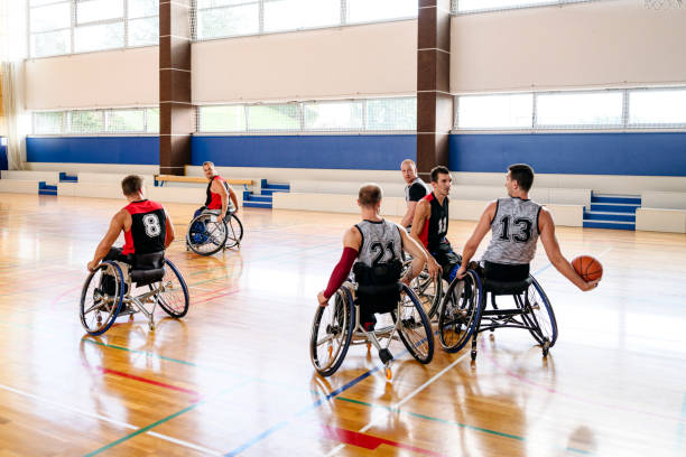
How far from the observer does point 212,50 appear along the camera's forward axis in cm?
1762

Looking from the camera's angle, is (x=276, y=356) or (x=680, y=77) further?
(x=680, y=77)

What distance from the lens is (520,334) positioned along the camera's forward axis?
487 centimetres

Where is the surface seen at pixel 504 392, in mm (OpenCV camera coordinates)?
(901, 914, 3643)

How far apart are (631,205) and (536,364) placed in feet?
31.7

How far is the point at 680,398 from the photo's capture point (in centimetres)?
358

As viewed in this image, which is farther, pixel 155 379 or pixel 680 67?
pixel 680 67

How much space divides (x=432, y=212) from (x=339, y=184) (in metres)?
10.9

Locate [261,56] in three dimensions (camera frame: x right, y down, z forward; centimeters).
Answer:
(-209, -443, 1684)

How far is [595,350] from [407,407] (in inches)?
69.4

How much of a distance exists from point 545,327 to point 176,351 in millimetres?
2650

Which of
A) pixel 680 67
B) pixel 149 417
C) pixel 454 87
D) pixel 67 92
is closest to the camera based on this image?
pixel 149 417

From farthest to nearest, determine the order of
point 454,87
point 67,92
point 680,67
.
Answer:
point 67,92, point 454,87, point 680,67

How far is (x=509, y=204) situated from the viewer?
4098 millimetres

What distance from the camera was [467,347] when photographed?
4.50 metres

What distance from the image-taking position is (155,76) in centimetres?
1841

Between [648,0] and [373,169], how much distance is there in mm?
6828

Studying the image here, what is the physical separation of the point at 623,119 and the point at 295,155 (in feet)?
25.9

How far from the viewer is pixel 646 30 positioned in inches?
490

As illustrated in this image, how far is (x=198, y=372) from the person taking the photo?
3.96 m

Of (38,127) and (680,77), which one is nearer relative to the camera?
(680,77)

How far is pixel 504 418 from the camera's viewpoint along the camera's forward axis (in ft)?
10.7

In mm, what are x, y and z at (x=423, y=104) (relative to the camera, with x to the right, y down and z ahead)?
(1745, -2696, 14250)
